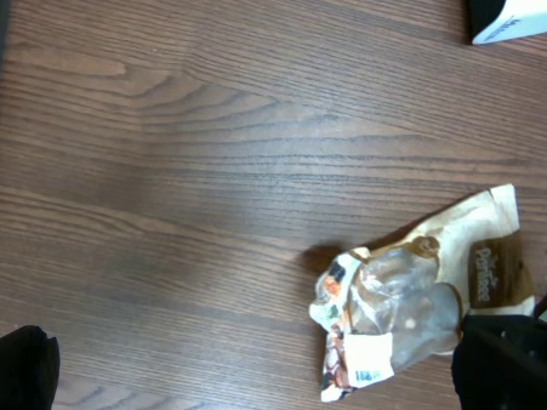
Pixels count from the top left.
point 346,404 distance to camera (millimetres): 380
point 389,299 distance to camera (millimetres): 344
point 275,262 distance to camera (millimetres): 357
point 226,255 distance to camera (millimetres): 349
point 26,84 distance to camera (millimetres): 310
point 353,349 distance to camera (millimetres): 342
